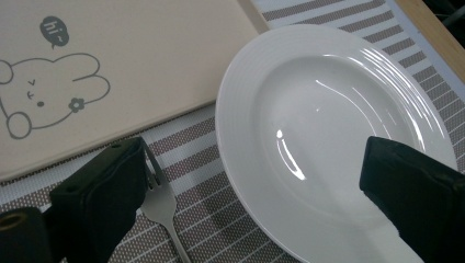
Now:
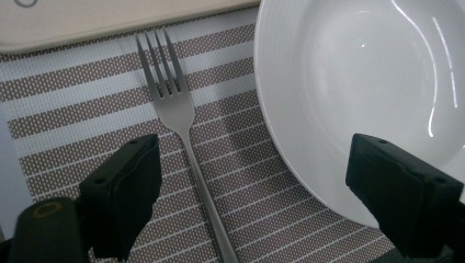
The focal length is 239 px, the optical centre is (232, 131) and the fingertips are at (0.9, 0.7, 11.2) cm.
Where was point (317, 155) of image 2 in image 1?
[292, 218]
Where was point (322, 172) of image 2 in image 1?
[301, 234]
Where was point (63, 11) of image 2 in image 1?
[52, 136]
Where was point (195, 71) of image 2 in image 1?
[172, 164]
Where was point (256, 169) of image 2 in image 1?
[242, 244]
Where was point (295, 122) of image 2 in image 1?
[265, 192]
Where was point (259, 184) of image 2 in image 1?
[247, 260]
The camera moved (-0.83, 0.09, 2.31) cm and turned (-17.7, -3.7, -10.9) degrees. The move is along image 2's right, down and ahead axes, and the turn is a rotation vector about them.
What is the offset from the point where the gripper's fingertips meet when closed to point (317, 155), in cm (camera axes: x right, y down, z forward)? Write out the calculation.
Same point in image 1: (292, 218)
Lens distortion: small
With the camera's turn undone = (292, 218) rotated by (17.7, 3.7, 10.9) degrees = (294, 152)
Parallax in x = 294 - 317 = -23 px
Pixels from centre = 294 - 232 = 62 px
Depth = (focal length * move right - pixels from centre * move ahead) / parallax = (239 * (-0.83) - 62 * 2.31) / (-23) = (-198.37 - 143.22) / (-23) = -341.59 / (-23) = 14.9 cm
Right of the camera = (x - centre x) * depth / focal length = (317 - 232) * 14.9 / 239 = 5.3 cm
Down from the camera = (y - centre y) * depth / focal length = (155 - 131) * 14.9 / 239 = 1.5 cm
Offset = (right, down, depth) - fingertips = (5.3, 1.5, 14.9) - (0.9, 0.7, 11.2) = (4.4, 0.8, 3.7) cm
Would closing now pinch that exact spot? no
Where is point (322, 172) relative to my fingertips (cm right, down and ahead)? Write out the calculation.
Same point in image 1: (301, 234)
Lens distortion: small
With the camera's turn undone = (301, 234) rotated by (17.7, 3.7, 10.9) degrees = (299, 167)
Parallax in x = 299 - 322 = -23 px
Pixels from centre = 299 - 232 = 67 px
Depth = (focal length * move right - pixels from centre * move ahead) / parallax = (239 * (-0.83) - 67 * 2.31) / (-23) = (-198.37 - 154.77) / (-23) = -353.14 / (-23) = 15.4 cm
Right of the camera = (x - centre x) * depth / focal length = (322 - 232) * 15.4 / 239 = 5.8 cm
Down from the camera = (y - centre y) * depth / focal length = (172 - 131) * 15.4 / 239 = 2.6 cm
Offset = (right, down, depth) - fingertips = (5.8, 2.6, 15.4) - (0.9, 0.7, 11.2) = (4.9, 1.9, 4.2) cm
Would closing now pinch that exact spot? no
